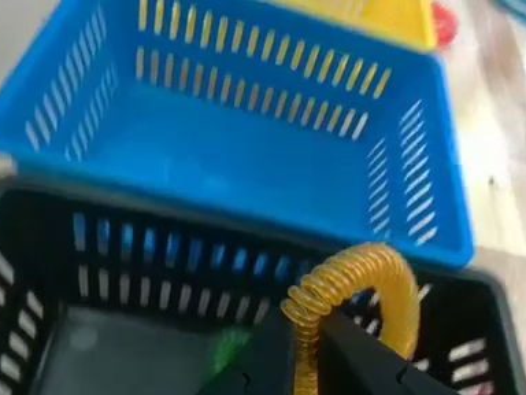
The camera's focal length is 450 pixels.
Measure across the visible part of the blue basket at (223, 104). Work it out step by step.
Actual span: about 15.1 cm
Opposite edges: (20, 60), (455, 156)
Apparent span = sqrt((455 - 20)^2 + (156 - 60)^2) = 445 px
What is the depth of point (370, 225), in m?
0.20
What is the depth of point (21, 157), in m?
0.12
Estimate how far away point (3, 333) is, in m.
0.12
